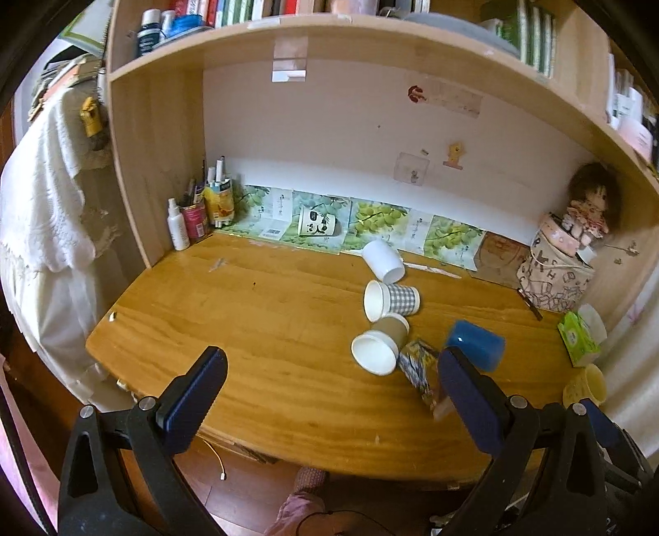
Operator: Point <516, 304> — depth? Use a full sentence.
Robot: The camera sees point <516, 304> at a depth of 50.5 cm.
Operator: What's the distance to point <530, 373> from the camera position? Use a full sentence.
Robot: From the lens, point <530, 373> is about 35.7 cm away.
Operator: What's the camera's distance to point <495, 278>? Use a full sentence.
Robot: By my estimate, point <495, 278> is 57.4 cm from the camera.
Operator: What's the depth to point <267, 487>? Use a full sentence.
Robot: Looking through the camera, point <267, 487> is about 68.2 cm away.
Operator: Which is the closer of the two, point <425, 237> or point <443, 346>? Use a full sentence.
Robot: In the comparison between point <425, 237> and point <443, 346>, the closer to the camera is point <443, 346>.
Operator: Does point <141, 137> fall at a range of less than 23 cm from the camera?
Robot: No
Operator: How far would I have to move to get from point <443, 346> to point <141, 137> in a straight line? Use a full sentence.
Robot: The 3D distance between point <443, 346> and point <141, 137> comes to 71.6 cm.
